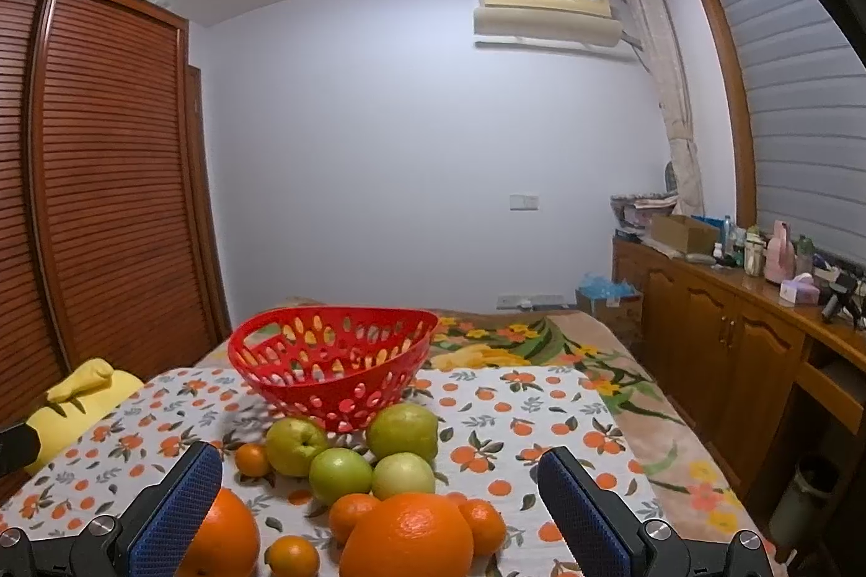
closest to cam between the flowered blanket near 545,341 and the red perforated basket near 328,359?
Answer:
The red perforated basket, by the look of it.
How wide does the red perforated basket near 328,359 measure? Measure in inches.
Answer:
Around 7.6 inches, I'd say.
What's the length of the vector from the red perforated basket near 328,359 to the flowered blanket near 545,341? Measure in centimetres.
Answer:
Just about 95.8 centimetres.
